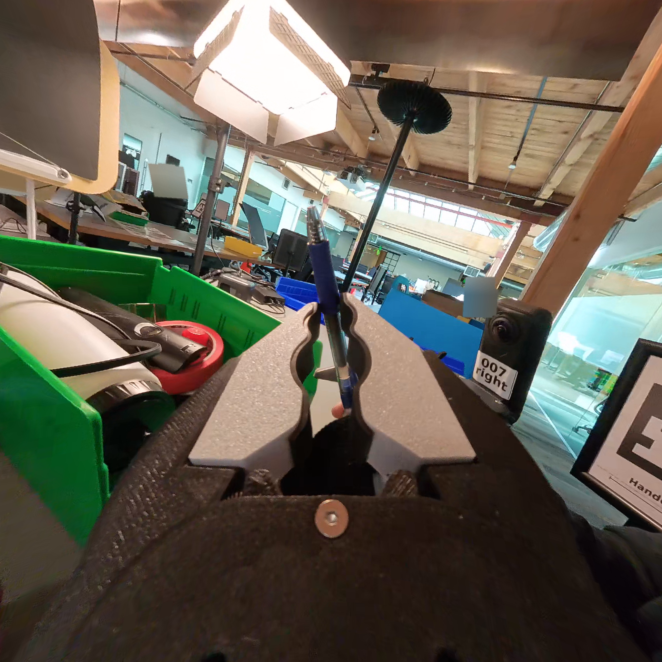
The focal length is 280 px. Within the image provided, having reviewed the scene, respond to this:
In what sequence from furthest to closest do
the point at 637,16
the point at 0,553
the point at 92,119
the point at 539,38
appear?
the point at 539,38
the point at 637,16
the point at 92,119
the point at 0,553

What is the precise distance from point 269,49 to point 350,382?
56.3 centimetres

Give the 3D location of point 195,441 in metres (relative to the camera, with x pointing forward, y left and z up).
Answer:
(0.068, 0.033, -0.027)

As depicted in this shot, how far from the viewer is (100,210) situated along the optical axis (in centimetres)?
165.2

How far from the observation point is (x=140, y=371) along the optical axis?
197 millimetres

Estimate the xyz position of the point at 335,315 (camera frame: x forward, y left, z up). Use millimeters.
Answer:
(152, -2, 9)

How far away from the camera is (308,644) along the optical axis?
0.038 meters

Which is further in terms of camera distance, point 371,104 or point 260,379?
point 371,104

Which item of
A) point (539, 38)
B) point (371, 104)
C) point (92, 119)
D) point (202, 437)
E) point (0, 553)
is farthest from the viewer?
point (371, 104)

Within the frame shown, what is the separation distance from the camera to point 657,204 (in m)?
3.599

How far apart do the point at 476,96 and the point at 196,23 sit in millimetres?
2941

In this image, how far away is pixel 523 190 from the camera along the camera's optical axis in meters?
4.916

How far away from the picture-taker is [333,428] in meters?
0.163

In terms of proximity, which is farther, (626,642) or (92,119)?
(92,119)

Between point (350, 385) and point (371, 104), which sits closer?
point (350, 385)

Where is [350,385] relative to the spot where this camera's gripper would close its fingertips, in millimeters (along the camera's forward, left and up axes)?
(15, -11, -49)

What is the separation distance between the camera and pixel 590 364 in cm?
364.6

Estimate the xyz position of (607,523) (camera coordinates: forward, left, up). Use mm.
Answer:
(1892, -1883, -1314)

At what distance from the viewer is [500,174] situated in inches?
190.98

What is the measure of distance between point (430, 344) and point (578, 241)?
45.67 inches

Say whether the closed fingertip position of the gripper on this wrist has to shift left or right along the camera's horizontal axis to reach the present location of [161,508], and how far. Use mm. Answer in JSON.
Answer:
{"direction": "left", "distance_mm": 34}

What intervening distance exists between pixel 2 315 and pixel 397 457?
0.938 feet

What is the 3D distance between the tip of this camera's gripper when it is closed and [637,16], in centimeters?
261.2

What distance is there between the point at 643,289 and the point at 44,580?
5.209 metres

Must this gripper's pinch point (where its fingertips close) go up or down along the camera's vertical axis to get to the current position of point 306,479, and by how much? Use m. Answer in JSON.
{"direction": "down", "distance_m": 0.104}

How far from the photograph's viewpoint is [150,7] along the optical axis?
9.849 ft

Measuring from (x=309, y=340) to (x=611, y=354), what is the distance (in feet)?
15.323
